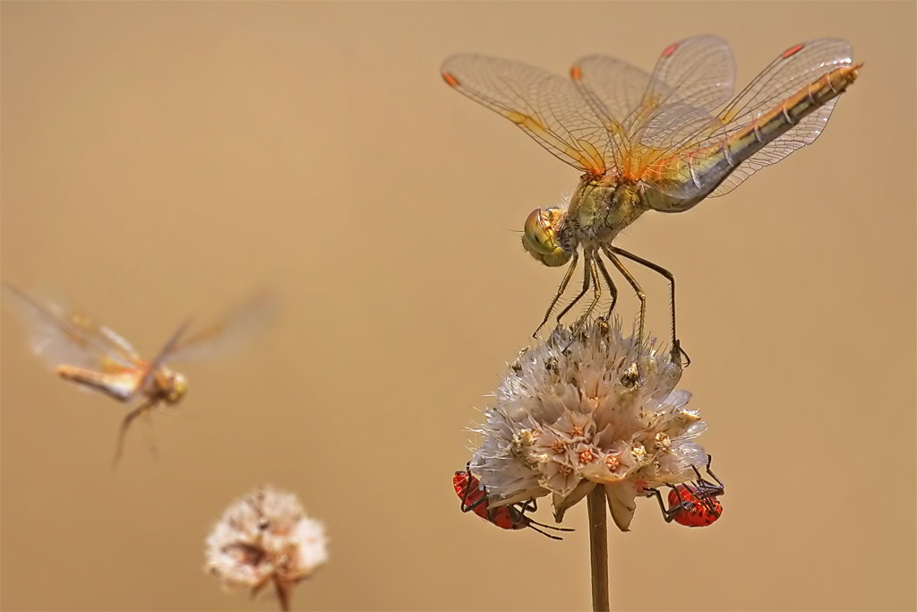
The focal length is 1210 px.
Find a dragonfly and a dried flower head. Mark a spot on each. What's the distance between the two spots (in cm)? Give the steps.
Dragonfly: pixel (651, 142), depth ≈ 11.2 cm
Dried flower head: pixel (588, 423), depth ≈ 10.8 cm
Difference across the image ≈ 2.6 cm
Depth difference = 11.2 − 10.8 = 0.4 cm
Distance = √(difference across the image² + depth difference²) = √(2.6² + 0.4²) = 2.6 cm
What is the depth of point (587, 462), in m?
0.105
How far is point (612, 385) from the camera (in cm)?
10.8
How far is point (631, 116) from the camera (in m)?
0.111
